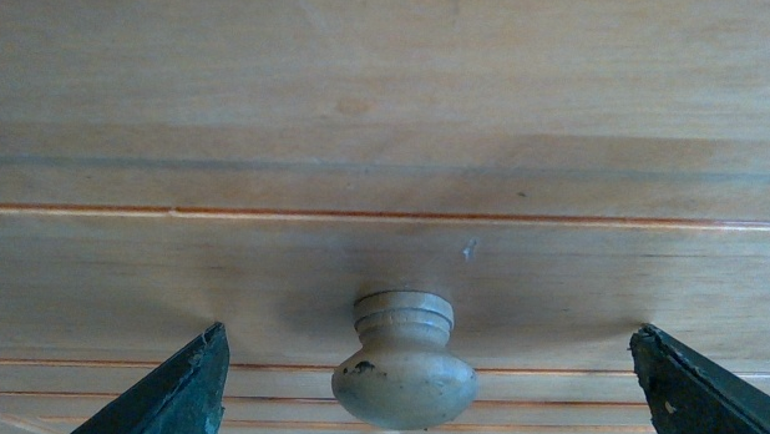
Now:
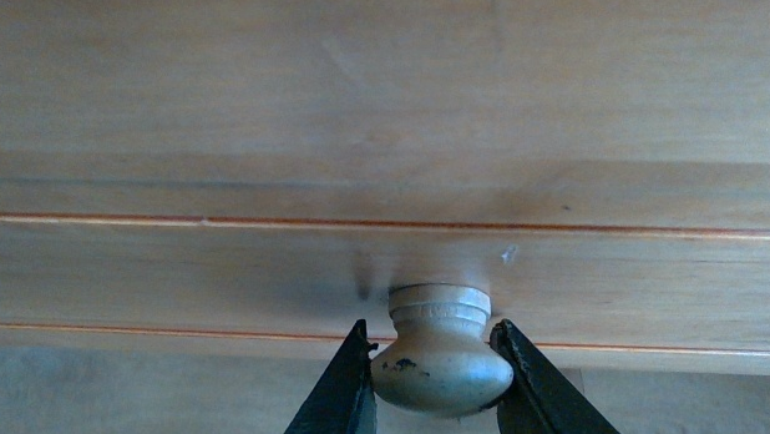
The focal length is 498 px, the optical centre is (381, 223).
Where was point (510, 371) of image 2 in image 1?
on the gripper
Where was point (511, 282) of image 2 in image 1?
moved
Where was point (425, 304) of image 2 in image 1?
moved
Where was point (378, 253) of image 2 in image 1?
moved
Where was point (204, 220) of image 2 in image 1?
moved
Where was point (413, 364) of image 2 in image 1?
moved
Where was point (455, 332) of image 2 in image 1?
moved
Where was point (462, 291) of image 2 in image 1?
moved
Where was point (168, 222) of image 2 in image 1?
moved
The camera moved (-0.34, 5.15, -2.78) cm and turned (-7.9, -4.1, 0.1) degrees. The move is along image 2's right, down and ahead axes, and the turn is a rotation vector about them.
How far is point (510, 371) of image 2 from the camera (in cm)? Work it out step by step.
Match in image 1: it moves with the camera, so can't triangulate
Estimated depth ≈ 8.0 cm
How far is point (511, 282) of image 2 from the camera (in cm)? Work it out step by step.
Match in image 1: it moved, so can't triangulate
Estimated depth ≈ 7.9 cm
